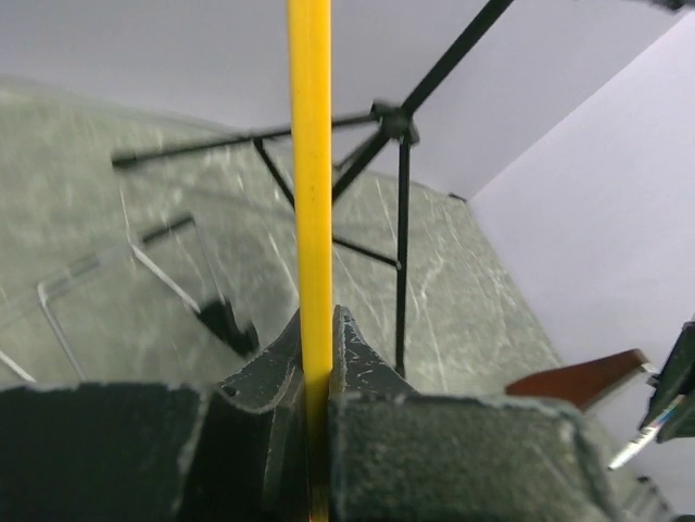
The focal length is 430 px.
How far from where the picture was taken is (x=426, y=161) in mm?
930

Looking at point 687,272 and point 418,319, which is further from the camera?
point 687,272

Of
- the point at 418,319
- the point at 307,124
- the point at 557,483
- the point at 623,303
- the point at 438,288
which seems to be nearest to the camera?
the point at 557,483

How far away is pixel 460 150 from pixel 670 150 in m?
0.395

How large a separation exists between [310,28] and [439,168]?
0.953m

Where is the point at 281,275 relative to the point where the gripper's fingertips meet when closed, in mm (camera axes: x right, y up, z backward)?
(-77, 2, -401)

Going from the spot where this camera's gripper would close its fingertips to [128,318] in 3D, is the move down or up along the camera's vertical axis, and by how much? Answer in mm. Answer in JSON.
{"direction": "down", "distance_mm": 33}

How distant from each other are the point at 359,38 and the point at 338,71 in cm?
5.8

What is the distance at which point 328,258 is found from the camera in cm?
7.9

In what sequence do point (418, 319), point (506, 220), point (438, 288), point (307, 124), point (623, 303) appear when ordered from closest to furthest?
1. point (307, 124)
2. point (418, 319)
3. point (438, 288)
4. point (623, 303)
5. point (506, 220)

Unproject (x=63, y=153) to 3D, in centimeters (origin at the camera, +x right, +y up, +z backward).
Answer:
(-30.7, 11.9, -45.7)

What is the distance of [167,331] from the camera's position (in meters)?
0.413

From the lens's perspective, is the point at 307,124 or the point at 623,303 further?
the point at 623,303

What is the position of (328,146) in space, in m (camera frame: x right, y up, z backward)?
(-0.003, 0.019, -0.070)

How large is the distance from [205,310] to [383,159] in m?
0.550

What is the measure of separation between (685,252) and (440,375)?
21.91 inches

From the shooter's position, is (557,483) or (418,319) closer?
(557,483)

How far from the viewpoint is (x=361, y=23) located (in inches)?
23.78

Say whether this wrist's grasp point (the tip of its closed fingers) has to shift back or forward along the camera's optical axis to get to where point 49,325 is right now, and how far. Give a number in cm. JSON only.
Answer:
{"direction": "forward", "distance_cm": 20.3}

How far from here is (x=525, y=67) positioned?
2.588 feet

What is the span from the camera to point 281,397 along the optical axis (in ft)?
0.233

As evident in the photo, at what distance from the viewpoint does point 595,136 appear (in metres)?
0.906

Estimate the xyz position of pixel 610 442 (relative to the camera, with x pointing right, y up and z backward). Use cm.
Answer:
(51.8, -34.9, -82.2)

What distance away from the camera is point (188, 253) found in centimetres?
48.0

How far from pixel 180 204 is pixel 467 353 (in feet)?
1.623

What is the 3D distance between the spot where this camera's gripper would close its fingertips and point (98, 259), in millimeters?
353

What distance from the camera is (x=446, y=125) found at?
2.807 ft
